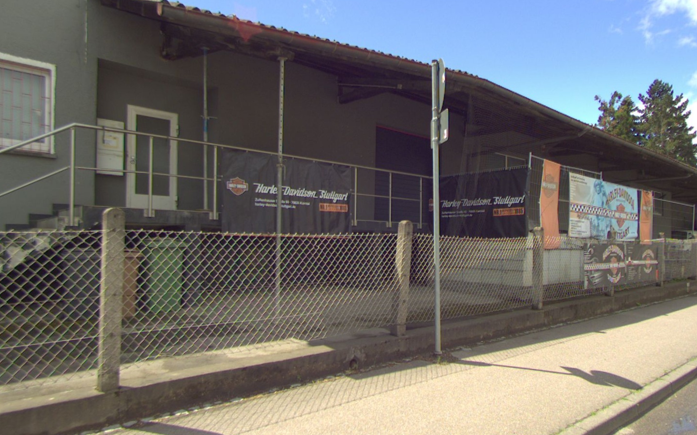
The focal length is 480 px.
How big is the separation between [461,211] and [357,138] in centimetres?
333

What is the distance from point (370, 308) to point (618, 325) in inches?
157

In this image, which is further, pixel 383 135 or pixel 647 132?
pixel 647 132

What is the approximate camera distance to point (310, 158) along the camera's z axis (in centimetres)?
904

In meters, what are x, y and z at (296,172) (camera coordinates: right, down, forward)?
(-0.93, -0.78, 8.80)

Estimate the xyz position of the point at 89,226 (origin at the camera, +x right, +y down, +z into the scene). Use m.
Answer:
(-3.50, 0.12, 6.61)

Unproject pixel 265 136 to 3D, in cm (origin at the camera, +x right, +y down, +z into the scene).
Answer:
(-175, -167, 1038)

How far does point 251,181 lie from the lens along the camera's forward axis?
322 inches

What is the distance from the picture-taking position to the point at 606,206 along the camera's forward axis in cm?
1160

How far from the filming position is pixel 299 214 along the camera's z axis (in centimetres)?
878

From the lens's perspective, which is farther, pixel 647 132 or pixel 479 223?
pixel 647 132

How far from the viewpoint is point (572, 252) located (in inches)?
412

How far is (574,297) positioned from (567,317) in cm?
190

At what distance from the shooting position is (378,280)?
39.3ft

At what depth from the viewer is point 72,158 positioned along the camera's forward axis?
8.01 meters

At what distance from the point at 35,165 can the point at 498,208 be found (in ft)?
27.0

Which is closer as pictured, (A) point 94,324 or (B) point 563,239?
(A) point 94,324

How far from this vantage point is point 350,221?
9571 millimetres

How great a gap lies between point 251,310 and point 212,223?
150 cm

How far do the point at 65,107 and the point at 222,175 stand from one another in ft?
9.07

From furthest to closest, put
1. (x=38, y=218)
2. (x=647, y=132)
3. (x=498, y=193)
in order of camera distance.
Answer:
1. (x=647, y=132)
2. (x=498, y=193)
3. (x=38, y=218)

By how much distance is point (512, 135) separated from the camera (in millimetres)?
16589

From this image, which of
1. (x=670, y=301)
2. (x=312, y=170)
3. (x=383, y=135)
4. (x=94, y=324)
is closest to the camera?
(x=94, y=324)
